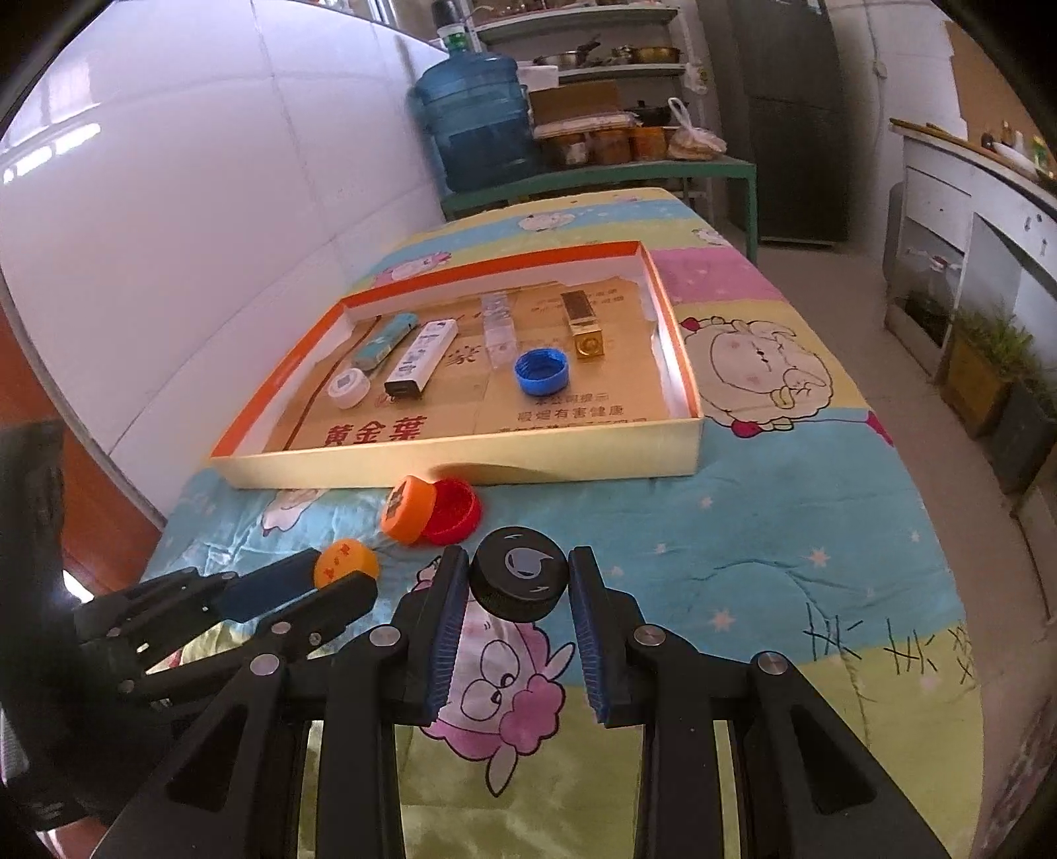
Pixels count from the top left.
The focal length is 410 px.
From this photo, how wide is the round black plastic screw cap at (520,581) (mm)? 29
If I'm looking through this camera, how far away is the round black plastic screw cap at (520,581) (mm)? 116
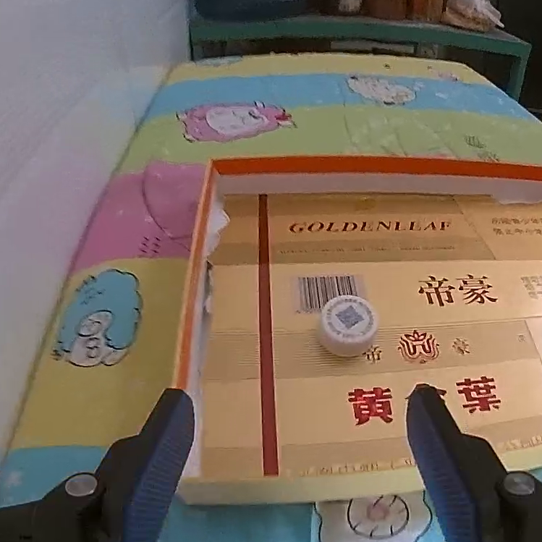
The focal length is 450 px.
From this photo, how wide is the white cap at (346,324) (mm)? 29
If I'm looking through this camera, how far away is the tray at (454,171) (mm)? 321
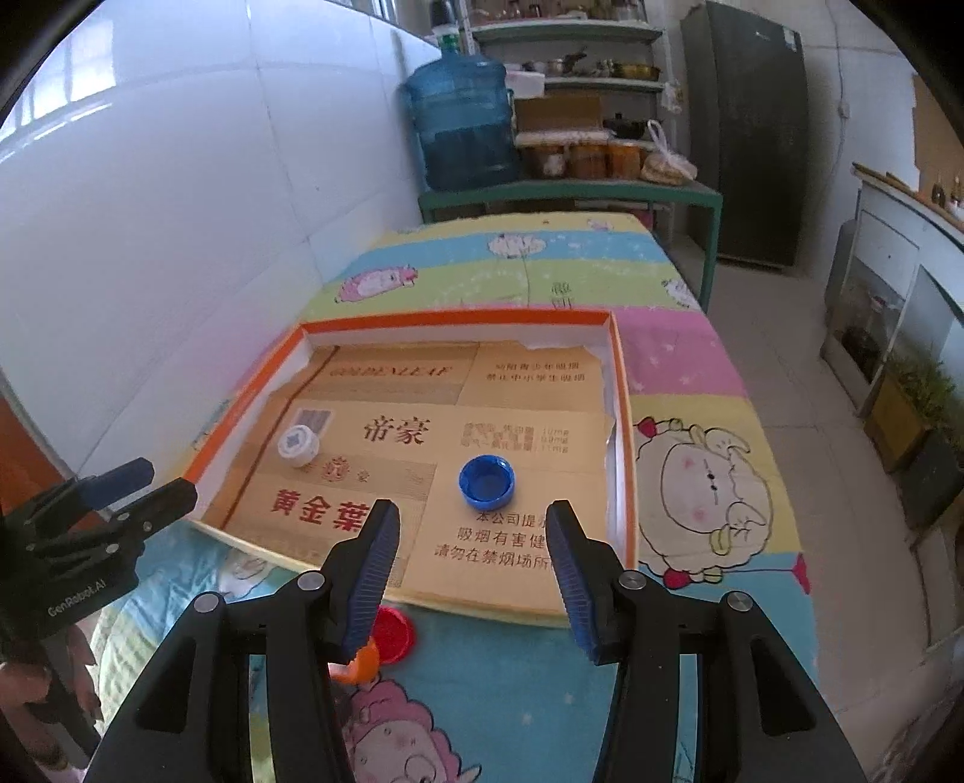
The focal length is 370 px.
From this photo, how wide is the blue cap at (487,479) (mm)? 31
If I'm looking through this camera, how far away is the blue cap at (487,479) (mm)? 212
